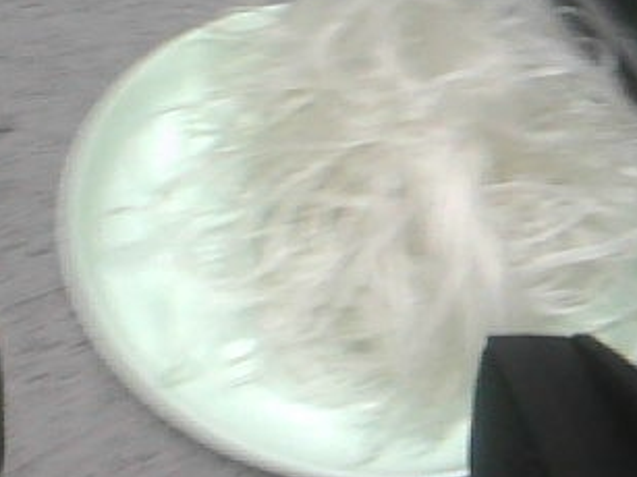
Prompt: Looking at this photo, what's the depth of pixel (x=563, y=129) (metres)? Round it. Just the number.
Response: 0.28

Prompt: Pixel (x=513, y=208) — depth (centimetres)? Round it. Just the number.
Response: 26

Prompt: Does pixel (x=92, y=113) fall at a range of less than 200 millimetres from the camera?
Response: No.

